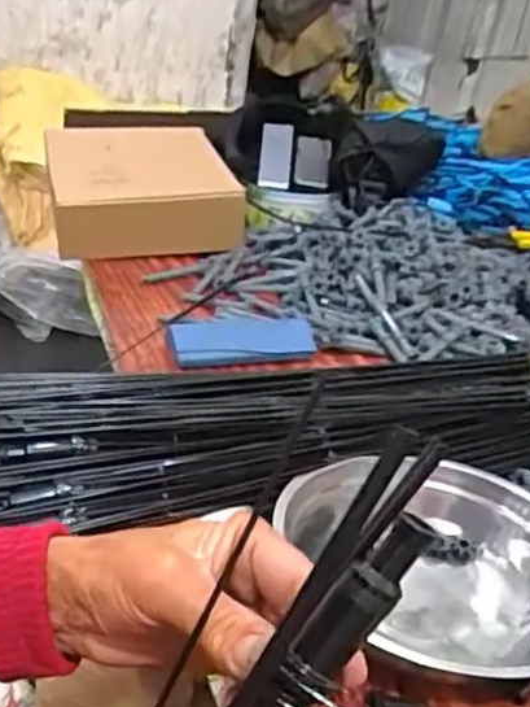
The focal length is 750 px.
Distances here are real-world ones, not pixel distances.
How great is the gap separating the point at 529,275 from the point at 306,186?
35.5cm

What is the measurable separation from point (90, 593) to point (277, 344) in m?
0.60

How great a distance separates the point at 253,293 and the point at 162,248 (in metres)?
0.18

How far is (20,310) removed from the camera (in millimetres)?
2503

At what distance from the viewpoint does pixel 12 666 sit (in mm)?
302

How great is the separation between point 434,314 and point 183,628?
2.472ft

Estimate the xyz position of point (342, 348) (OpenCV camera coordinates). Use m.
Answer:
(0.083, 0.003, 0.920)

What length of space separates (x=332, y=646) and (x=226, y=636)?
1.75 inches

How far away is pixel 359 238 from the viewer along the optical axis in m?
1.09

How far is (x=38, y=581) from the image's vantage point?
0.990 feet

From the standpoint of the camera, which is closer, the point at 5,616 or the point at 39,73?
the point at 5,616

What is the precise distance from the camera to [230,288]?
3.418 ft

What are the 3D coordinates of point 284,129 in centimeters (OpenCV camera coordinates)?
(1.5, -32.6, 124.4)

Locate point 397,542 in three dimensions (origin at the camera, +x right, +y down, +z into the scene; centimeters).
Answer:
(3.9, 6.0, 23.5)

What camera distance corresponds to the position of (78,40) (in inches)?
106.44

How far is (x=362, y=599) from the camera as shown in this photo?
0.752 ft

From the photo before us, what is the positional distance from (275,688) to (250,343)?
647 millimetres

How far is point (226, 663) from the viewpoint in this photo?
0.25 meters

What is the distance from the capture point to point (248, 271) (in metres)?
1.07
